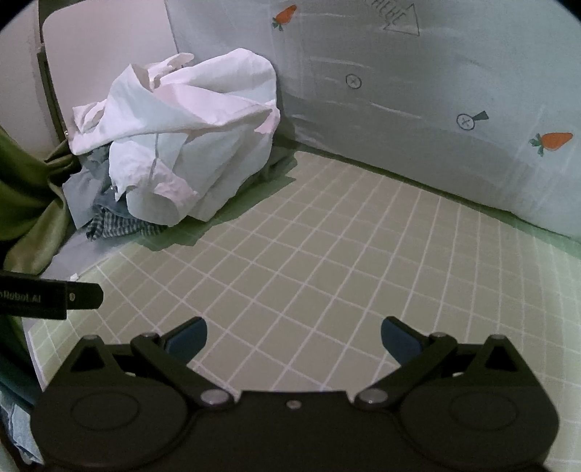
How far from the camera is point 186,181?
34.7 cm

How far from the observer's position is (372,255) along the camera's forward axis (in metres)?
0.318

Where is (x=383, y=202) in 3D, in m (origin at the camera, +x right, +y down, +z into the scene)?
(0.133, -0.079, 0.398)

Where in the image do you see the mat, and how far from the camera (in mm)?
(327,261), 315 mm

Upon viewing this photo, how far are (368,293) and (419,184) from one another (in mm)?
260

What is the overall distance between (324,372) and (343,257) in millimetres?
144

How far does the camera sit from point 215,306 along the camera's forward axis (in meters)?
0.278

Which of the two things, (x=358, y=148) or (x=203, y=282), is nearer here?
(x=203, y=282)

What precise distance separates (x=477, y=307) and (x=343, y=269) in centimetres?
16.1

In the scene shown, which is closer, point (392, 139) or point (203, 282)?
point (203, 282)

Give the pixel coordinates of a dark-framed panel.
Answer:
(109, 47)

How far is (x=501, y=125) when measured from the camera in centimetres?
24.4

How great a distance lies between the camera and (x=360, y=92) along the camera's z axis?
1.204ft

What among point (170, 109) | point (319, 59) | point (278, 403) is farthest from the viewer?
point (319, 59)

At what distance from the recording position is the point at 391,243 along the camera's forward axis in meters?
0.329

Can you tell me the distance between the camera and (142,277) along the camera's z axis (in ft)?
1.049

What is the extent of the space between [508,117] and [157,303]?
1.617ft

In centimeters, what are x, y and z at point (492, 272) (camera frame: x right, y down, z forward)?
(24.8, 2.4, 27.6)

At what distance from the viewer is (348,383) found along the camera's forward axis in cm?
20.5
